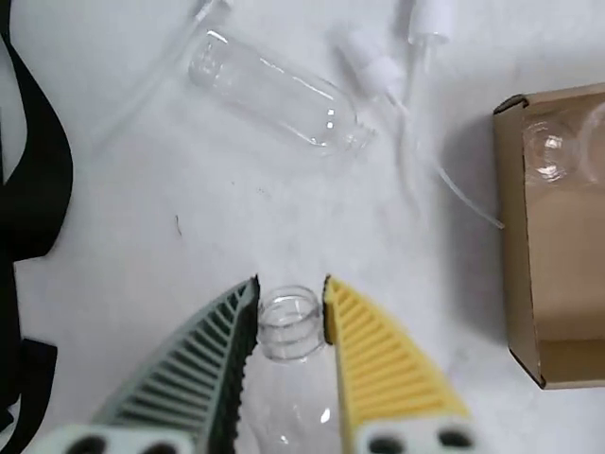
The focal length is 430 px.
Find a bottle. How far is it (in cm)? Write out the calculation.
Position in the image: (290, 99)
Edge pixels: (197, 49), (366, 142)
Size in pixels = √((366 - 197)² + (142 - 49)²) = 193 px
Real size ≈ 12.4 cm
Distance = focal length × real size / size in pixels = 430 × 12.4 / 193 = 27.6 cm
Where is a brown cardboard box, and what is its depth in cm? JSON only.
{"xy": [553, 245], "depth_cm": 25.7}
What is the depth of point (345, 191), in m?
0.27
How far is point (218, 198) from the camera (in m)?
0.28
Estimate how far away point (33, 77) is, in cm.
29.6
